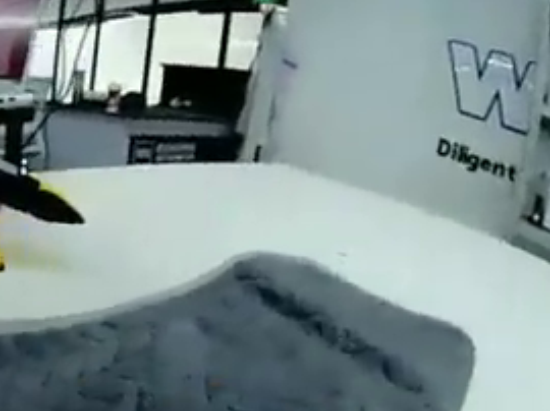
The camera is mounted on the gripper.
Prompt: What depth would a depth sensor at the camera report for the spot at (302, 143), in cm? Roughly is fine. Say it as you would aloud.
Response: two hundred ninety-three centimetres

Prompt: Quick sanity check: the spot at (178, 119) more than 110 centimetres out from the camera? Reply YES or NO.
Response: YES

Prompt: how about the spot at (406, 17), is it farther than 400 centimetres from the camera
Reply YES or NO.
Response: NO

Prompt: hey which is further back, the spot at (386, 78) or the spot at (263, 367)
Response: the spot at (386, 78)

